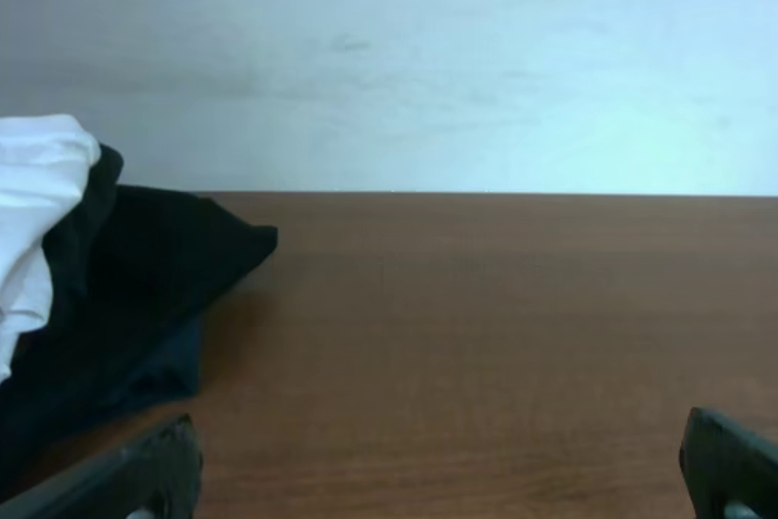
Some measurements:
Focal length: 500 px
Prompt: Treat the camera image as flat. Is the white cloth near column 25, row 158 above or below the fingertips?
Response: above

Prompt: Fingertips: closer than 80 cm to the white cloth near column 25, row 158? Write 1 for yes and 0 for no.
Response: 1

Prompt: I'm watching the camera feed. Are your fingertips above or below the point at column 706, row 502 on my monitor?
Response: above

